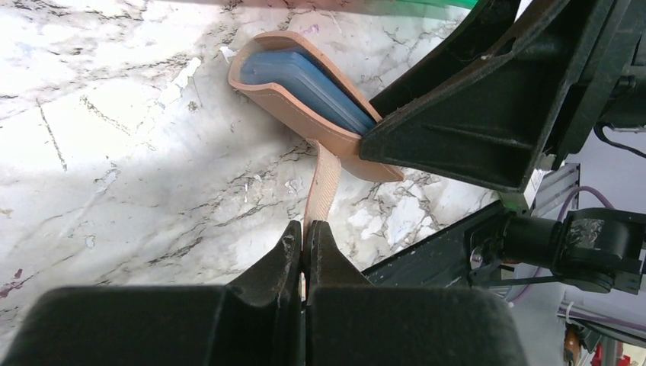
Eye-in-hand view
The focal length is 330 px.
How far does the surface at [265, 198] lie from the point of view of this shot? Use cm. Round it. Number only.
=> 22
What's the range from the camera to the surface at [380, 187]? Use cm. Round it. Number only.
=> 29
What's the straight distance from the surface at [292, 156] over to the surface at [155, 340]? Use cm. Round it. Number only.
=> 20
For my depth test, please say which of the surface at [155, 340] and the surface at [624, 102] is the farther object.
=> surface at [624, 102]
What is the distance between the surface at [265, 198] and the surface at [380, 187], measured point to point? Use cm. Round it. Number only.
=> 11
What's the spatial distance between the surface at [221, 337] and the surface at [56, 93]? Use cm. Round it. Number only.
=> 17
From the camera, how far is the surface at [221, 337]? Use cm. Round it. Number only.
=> 3
